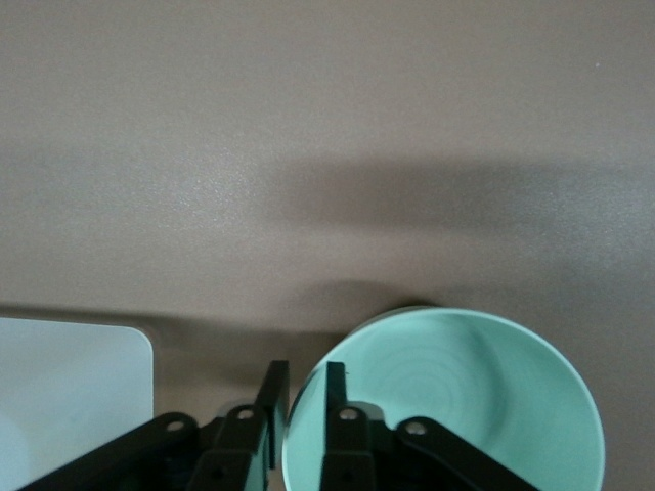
Query: The bowl located at column 461, row 399: less than 10 centimetres from camera? (Y/N)
Result: N
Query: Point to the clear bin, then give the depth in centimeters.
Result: I can't find the clear bin in this picture.
Query: what depth is the surface at column 128, row 170 at
I need it in centimeters. Use a full sentence.
Result: By my estimate, the surface at column 128, row 170 is 18.5 centimetres from the camera.
